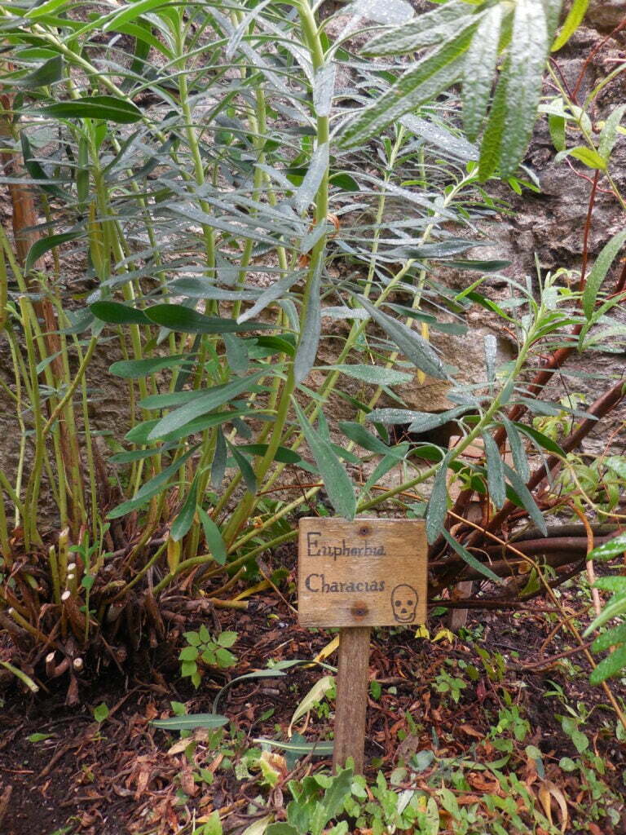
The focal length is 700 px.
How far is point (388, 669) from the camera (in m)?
0.97
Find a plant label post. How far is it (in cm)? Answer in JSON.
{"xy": [358, 600], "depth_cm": 73.3}
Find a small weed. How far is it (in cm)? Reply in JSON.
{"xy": [205, 653], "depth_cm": 89.8}
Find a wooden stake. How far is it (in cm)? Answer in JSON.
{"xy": [352, 696], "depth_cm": 74.6}
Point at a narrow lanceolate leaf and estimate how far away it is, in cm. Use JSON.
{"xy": [412, 88], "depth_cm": 42.9}
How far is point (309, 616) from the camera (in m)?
0.72
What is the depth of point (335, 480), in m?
0.64
